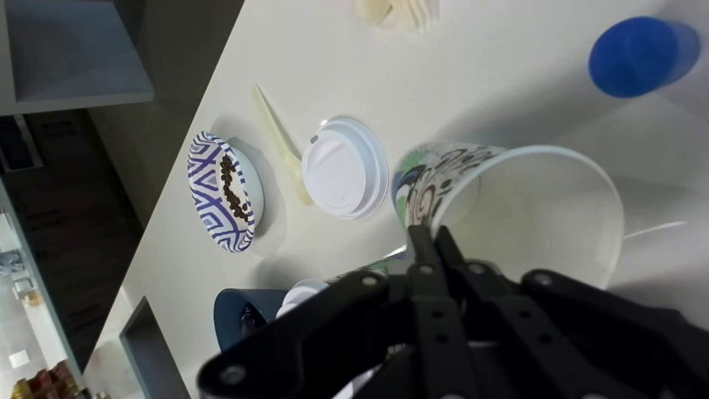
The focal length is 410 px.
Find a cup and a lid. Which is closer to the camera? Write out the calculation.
Cup: pixel (525, 200), depth ≈ 21.2 cm
Lid: pixel (345, 169), depth ≈ 34.8 cm
Compare the depths: 21.2 < 34.8
Closer to the camera: cup
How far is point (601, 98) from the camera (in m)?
0.222
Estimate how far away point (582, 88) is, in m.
0.227
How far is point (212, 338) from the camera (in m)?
0.765
